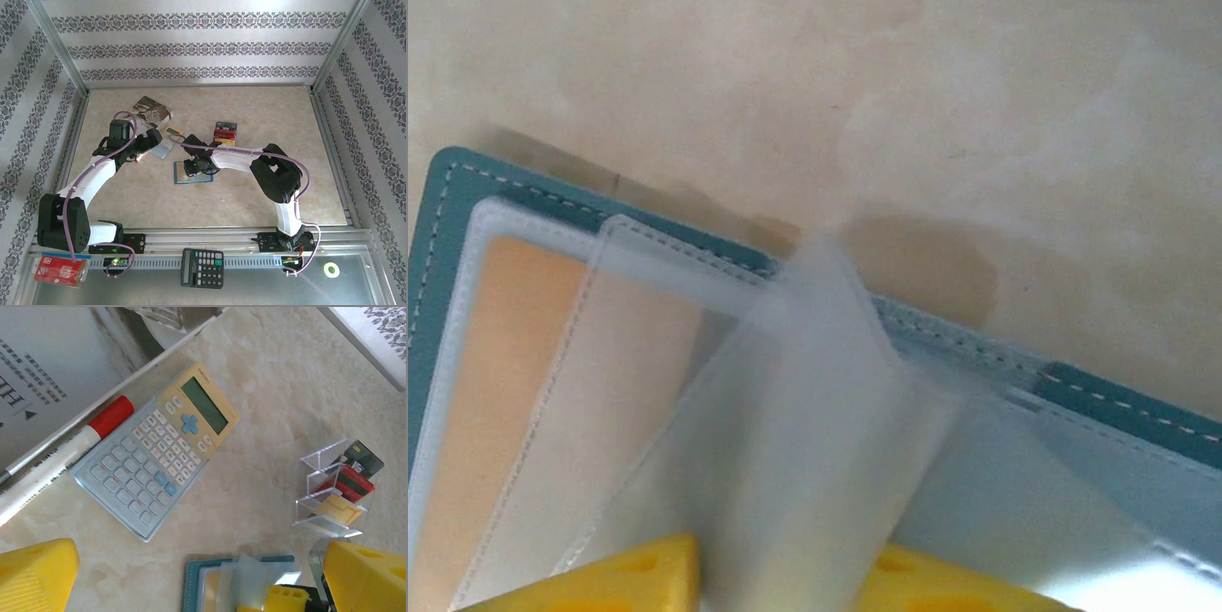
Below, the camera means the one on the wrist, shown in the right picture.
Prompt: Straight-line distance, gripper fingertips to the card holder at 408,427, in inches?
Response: That's about 2.8 inches.

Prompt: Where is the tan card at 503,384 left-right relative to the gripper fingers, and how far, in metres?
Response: 0.048 metres to the left, more or less.

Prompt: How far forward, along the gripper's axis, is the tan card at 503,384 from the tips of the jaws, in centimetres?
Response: 2.2 centimetres from the fingertips.

